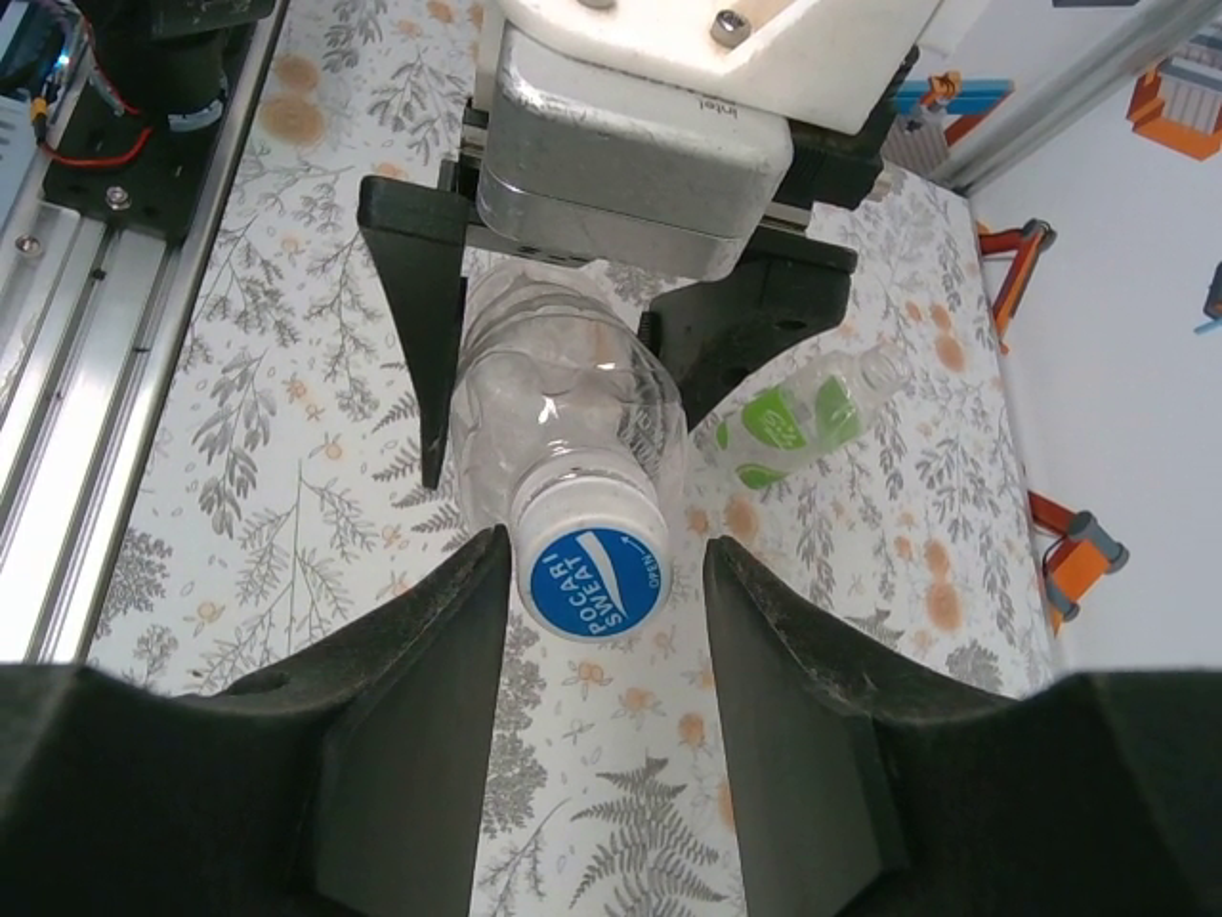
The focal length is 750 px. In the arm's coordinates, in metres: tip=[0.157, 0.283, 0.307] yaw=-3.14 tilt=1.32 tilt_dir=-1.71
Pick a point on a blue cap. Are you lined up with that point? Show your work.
Blue cap: pixel (594, 575)
Spot straight below the gripper: (605, 552)
Offset right in the picture: about -0.005 m
Offset up in the picture: about -0.007 m
Picture right, in the arm's axes = (cos(yaw), sin(yaw)) = (cos(-3.14), sin(-3.14)) = (-1.000, -0.002)
Picture up, in the arm's axes = (-sin(yaw), cos(yaw)) = (0.002, -1.000)
Move = offset right * picture right + offset up * picture up = -0.005 * (-1.000, -0.002) + (-0.007) * (0.002, -1.000) = (0.005, 0.007) m
Target = tip + move = (0.157, 0.283) + (0.005, 0.007) = (0.162, 0.290) m
Distance to move = sqrt(0.005^2 + 0.007^2) = 0.009 m
Lined up (within 0.02 m)? 0.009 < 0.02, so yes
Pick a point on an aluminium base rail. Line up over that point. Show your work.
Aluminium base rail: pixel (77, 344)
Spot straight below the gripper: (605, 552)
Offset right in the picture: about -0.161 m
Offset up in the picture: about 0.167 m
Picture right, in the arm's axes = (cos(yaw), sin(yaw)) = (cos(-3.14), sin(-3.14)) = (-1.000, -0.002)
Picture up, in the arm's axes = (-sin(yaw), cos(yaw)) = (0.002, -1.000)
Move = offset right * picture right + offset up * picture up = -0.161 * (-1.000, -0.002) + 0.167 * (0.002, -1.000) = (0.161, -0.167) m
Target = tip + move = (0.157, 0.283) + (0.161, -0.167) = (0.318, 0.116) m
Distance to move = sqrt(0.161^2 + (-0.167)^2) = 0.232 m
Lined up before moving (within 0.02 m)? 0.232 >= 0.02, so no
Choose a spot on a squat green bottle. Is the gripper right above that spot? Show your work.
Squat green bottle: pixel (783, 426)
Spot straight below the gripper: (605, 552)
Offset right in the picture: about 0.229 m
Offset up in the picture: about 0.169 m
Picture right, in the arm's axes = (cos(yaw), sin(yaw)) = (cos(-3.14), sin(-3.14)) = (-1.000, -0.002)
Picture up, in the arm's axes = (-sin(yaw), cos(yaw)) = (0.002, -1.000)
Move = offset right * picture right + offset up * picture up = 0.229 * (-1.000, -0.002) + 0.169 * (0.002, -1.000) = (-0.229, -0.169) m
Target = tip + move = (0.157, 0.283) + (-0.229, -0.169) = (-0.072, 0.114) m
Distance to move = sqrt((-0.229)^2 + (-0.169)^2) = 0.285 m
Lined up (within 0.02 m)? 0.285 >= 0.02, so no
